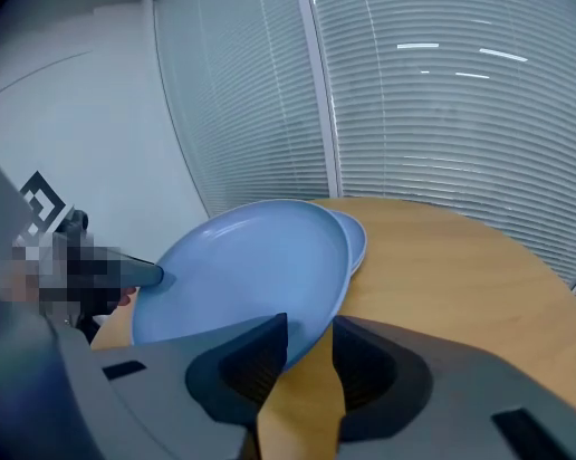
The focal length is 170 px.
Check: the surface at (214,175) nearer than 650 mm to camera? No.
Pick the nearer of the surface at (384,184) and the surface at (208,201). From the camera's viewpoint, the closer of the surface at (384,184) and the surface at (208,201) is the surface at (384,184).
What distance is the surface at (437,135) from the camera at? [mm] Along the camera's viewing axis, the surface at (437,135) is 330 mm out.
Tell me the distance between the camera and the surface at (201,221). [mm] The surface at (201,221) has a depth from the camera of 1372 mm.
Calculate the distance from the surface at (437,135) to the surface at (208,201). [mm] A straight line from the surface at (437,135) to the surface at (208,201) would be 1415 mm long.
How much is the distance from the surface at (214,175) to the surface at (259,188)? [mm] The direct distance between the surface at (214,175) and the surface at (259,188) works out to 405 mm.
